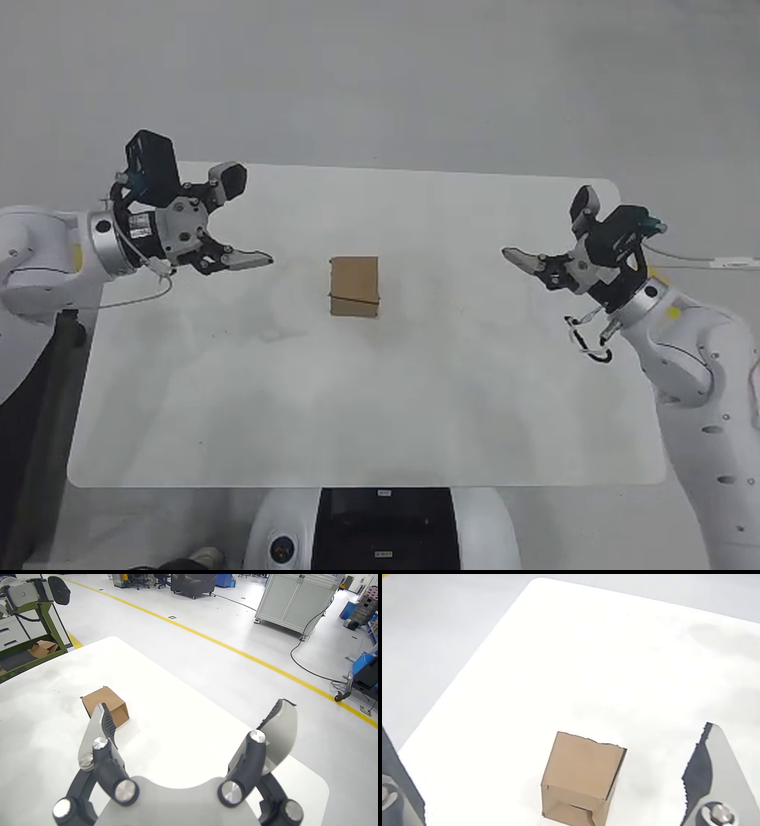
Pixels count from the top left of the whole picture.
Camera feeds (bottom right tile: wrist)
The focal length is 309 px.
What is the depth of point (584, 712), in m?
0.507
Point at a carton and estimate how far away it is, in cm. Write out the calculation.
Pixel: (582, 782)
Edges: (544, 772), (612, 791)
Size in pixels = sqrt((612 - 544)^2 + (791 - 772)^2) = 71 px
True size: about 7.5 cm
Depth = focal length * true size / size in pixels = 309 * 7.5 / 71 = 32.6 cm
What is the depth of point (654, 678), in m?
0.566
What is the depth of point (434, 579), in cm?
204.2
